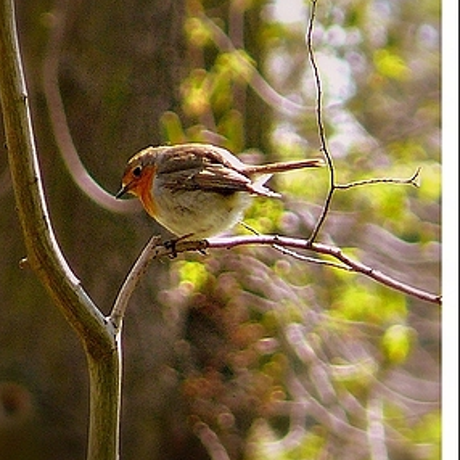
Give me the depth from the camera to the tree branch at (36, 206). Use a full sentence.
Along the camera's viewing axis, the tree branch at (36, 206) is 798mm out.
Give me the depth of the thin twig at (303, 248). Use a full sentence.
Along the camera's viewing axis, the thin twig at (303, 248) is 814mm out.
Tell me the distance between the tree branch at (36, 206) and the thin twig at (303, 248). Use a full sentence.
distance from the tree branch at (36, 206) to the thin twig at (303, 248) is roughly 175mm
